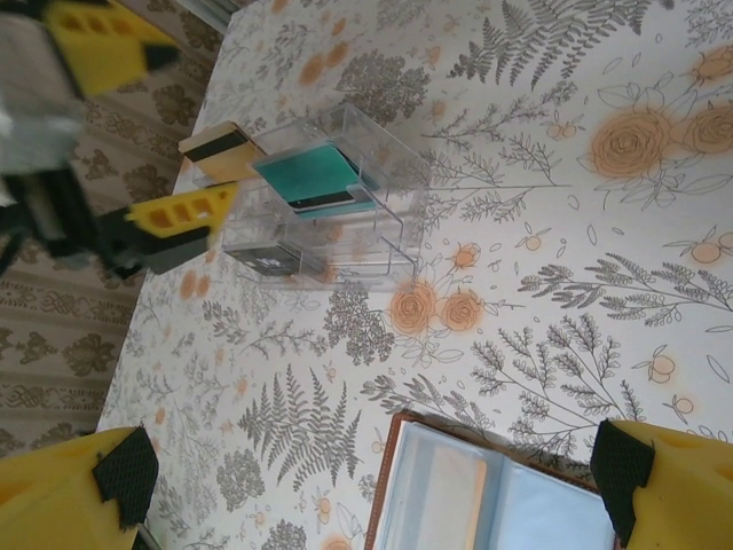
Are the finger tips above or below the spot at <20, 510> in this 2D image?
above
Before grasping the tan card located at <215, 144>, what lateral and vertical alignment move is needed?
left by 12.6 cm, then up by 1.3 cm
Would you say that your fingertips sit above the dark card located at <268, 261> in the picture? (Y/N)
N
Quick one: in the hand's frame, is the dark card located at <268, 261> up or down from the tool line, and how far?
down by 9.3 cm
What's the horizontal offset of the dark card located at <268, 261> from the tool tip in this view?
left by 9.3 cm
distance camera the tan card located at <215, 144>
~36.7 cm
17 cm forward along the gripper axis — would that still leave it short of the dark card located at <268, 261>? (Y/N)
Y
